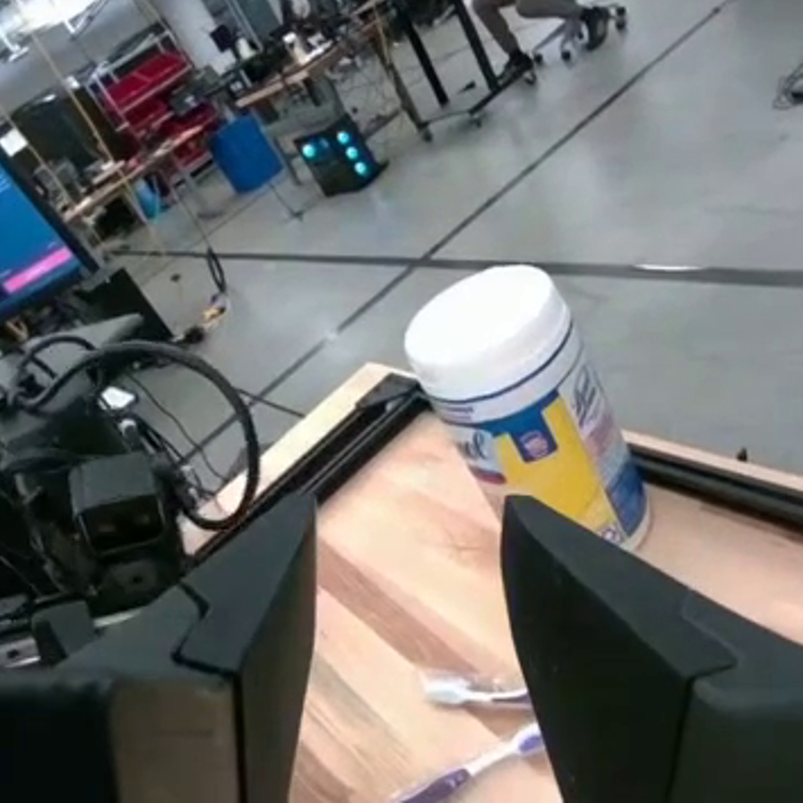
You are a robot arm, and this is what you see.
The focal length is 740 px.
Input: Okay so which is closer to the fingers, the white Lysol wipes canister or the toothbrush at (523,745)?
Output: The white Lysol wipes canister
